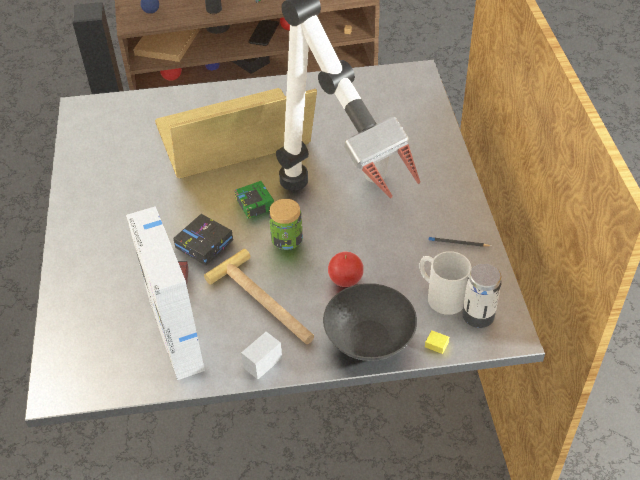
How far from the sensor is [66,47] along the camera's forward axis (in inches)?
160.24

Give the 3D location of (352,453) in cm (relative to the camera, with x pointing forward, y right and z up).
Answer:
(260.8, 9.7, -64.0)

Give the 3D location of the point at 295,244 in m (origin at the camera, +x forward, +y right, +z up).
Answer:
(1.952, -0.055, -0.010)

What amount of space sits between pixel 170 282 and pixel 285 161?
58.5cm

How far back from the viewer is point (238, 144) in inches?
82.37

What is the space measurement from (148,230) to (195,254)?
1.033 feet

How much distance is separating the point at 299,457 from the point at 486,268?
112.3cm

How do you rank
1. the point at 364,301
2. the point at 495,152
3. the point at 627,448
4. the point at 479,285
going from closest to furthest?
1. the point at 479,285
2. the point at 364,301
3. the point at 495,152
4. the point at 627,448

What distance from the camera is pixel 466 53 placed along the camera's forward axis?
3959 millimetres

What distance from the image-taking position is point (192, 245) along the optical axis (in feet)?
6.346

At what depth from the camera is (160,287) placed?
1.533m

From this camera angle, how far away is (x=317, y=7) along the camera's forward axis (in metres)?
1.703

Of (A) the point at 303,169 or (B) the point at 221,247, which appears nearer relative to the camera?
(B) the point at 221,247

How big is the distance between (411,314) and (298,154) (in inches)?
19.50

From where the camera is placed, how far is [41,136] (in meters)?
3.639

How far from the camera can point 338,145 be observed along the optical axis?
2.201 meters

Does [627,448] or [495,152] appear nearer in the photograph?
[495,152]
